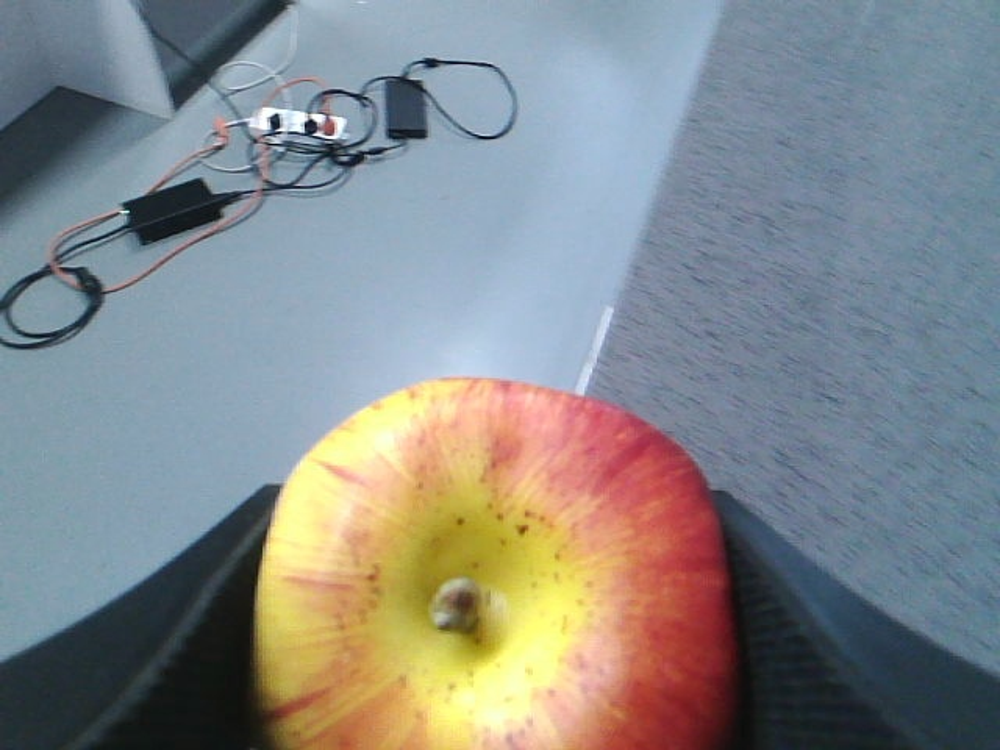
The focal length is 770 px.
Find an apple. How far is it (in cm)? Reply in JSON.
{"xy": [494, 571], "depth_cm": 9.7}
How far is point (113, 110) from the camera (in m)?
1.85
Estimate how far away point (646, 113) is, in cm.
203.7
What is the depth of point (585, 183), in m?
1.84
